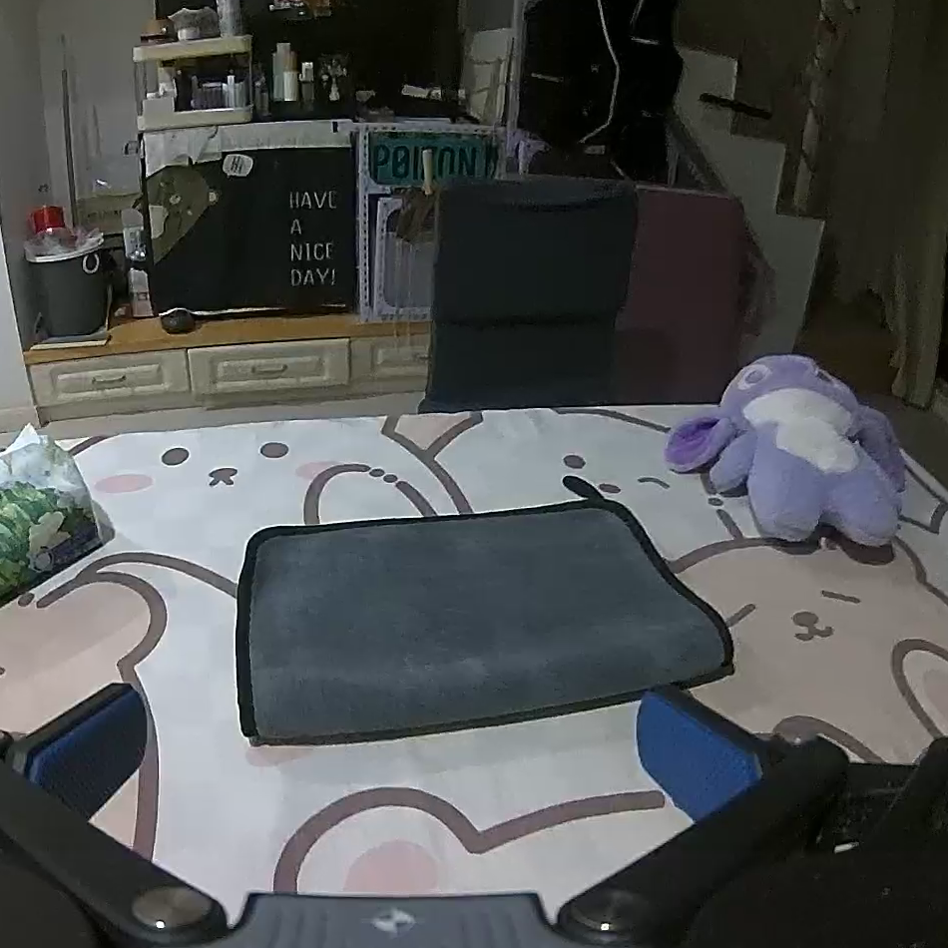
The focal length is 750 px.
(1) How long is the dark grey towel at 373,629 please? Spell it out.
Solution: Thirty centimetres.
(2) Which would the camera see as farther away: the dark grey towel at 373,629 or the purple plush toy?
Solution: The purple plush toy.
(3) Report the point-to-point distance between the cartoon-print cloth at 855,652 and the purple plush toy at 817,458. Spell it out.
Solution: Seventeen centimetres.
